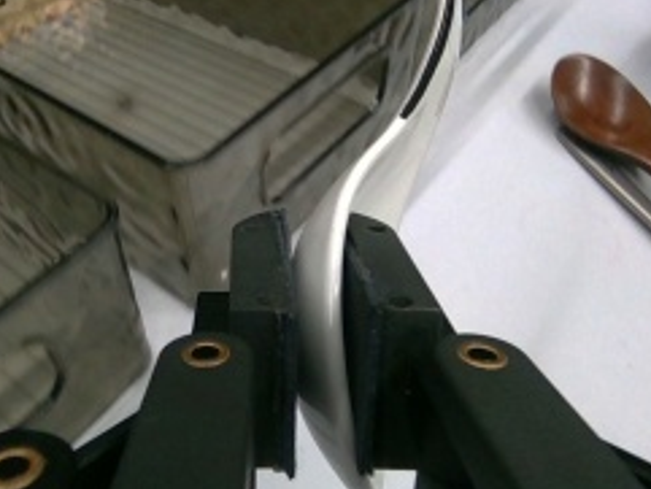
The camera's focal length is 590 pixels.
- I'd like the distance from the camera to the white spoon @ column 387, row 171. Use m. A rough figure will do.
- Close to 0.13 m.
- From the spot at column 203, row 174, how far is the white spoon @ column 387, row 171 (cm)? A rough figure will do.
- Around 7 cm, point to point.
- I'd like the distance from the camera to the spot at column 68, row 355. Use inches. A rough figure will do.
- The spot at column 68, row 355 sits about 6 in away.
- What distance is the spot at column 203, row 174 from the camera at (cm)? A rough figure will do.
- Estimated at 17 cm.
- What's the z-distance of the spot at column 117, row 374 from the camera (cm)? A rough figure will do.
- Depth: 19 cm.
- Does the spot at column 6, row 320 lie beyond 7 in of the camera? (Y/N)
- N
